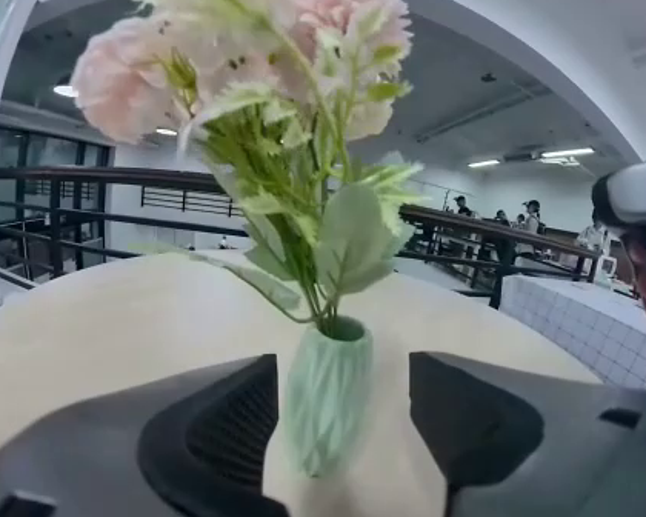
Find the distance between the spot at 443,102 and the camera. Report lengths in cm. Answer in JSON.
Answer: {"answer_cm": 349.9}
I need to know which is nearer the camera, the spot at 423,146 or the spot at 194,263. Answer in JSON.
Answer: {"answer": "spot at 194,263"}
How far does the camera sit from the small mint-green ribbed vase seen at 326,393? Report lengths in cm. Answer in JSON.
Answer: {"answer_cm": 11.8}
From this vantage point, how far off is the spot at 416,345? Report lengths in cm. Answer in JSON.
Answer: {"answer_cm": 33.8}
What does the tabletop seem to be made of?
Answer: Light wood, or a wood-look laminate.
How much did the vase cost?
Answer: The photo can't show that.
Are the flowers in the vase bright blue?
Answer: No, they're pale pink.
